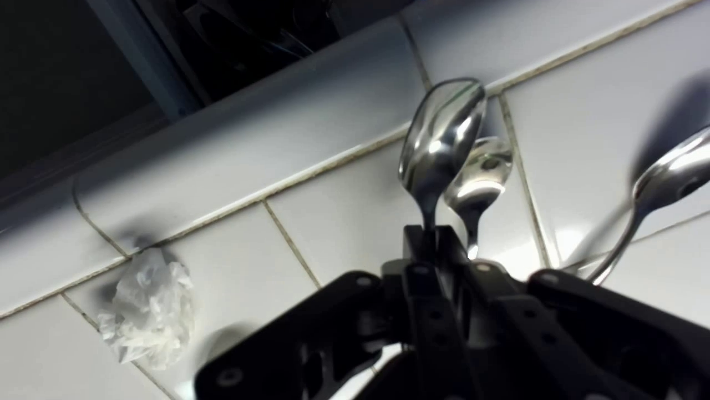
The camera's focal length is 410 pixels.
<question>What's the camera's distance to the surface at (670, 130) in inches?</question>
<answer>I'd say 7.2 inches.</answer>
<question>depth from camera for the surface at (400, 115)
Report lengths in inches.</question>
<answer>I'd estimate 6.6 inches.</answer>
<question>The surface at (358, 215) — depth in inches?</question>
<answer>Estimated at 7.5 inches.</answer>
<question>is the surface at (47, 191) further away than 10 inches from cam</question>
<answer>No</answer>
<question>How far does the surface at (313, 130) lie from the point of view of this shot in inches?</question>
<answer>I'd say 6.6 inches.</answer>
